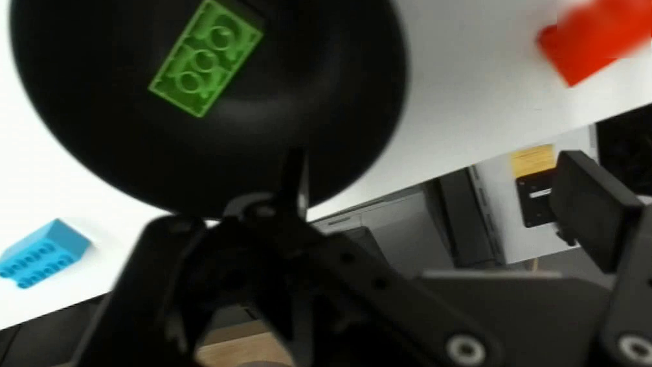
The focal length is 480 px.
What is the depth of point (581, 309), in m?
0.09
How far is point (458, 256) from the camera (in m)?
1.01
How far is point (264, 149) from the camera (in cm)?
28.5
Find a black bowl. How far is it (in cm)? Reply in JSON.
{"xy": [327, 67], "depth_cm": 26.7}
